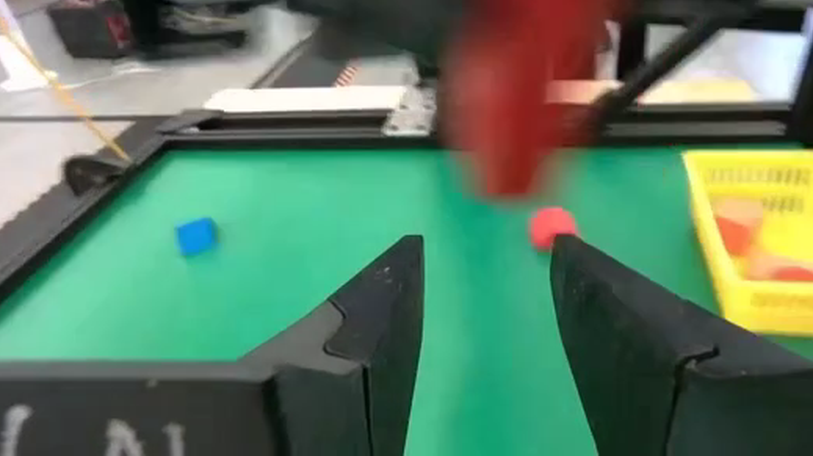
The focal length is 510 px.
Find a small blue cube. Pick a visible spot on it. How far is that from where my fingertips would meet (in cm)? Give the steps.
Where the fingertips would meet: pixel (488, 267), depth ≈ 11.0 cm
Small blue cube: pixel (198, 231), depth ≈ 45.7 cm
Ahead = object depth - fingertip depth = 45.7 - 11.0 = 34.7 cm
Right of the fingertips ≈ -23.0 cm
Down from the fingertips ≈ 2.8 cm
Distance = √(ahead² + right² + down²) = √(34.7² + (-23.0)² + 2.8²) = 41.7 cm
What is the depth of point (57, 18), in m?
3.506
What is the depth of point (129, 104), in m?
2.904
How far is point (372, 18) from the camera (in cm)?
11.2
